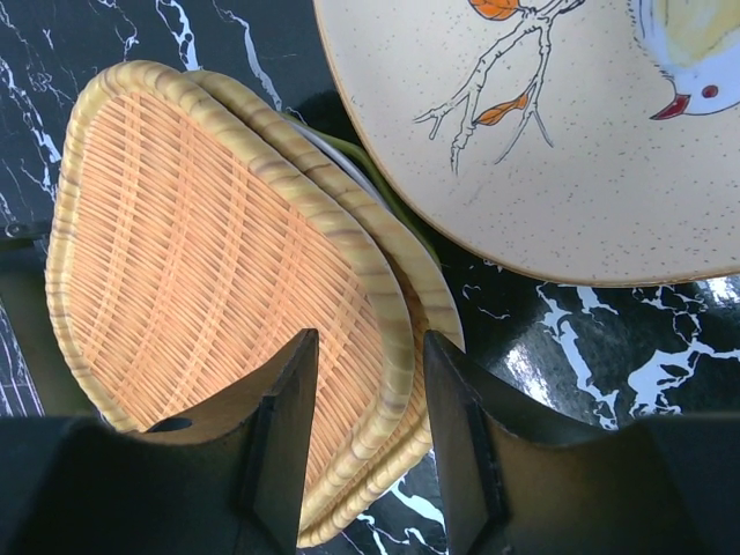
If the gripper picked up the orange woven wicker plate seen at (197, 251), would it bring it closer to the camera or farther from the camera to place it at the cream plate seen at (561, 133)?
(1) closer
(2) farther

(1) closer

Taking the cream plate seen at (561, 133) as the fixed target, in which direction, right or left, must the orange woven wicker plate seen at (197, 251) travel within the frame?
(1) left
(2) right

(2) right

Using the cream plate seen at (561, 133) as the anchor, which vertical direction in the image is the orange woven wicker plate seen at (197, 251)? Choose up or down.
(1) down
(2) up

(1) down

